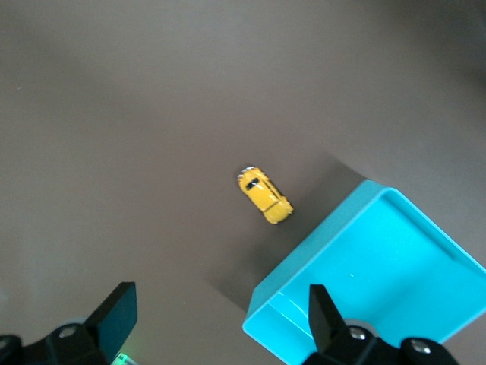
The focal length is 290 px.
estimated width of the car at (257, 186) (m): 0.046
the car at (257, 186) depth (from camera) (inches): 19.1
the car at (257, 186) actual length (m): 0.108
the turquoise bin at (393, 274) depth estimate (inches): 20.8
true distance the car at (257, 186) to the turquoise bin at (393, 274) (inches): 11.8
